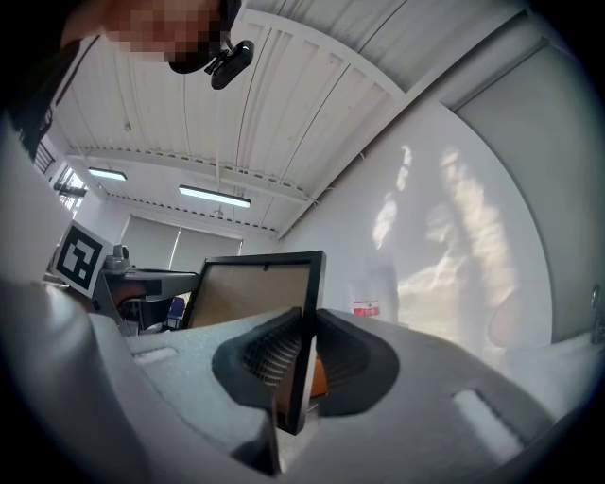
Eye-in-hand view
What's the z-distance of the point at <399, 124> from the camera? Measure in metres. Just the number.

1.082

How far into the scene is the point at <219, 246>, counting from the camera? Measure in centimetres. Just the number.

363.3

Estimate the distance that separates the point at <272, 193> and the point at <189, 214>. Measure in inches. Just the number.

111.8

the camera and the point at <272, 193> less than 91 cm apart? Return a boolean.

false

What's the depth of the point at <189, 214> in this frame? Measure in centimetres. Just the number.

325.2

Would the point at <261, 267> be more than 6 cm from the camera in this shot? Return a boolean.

true

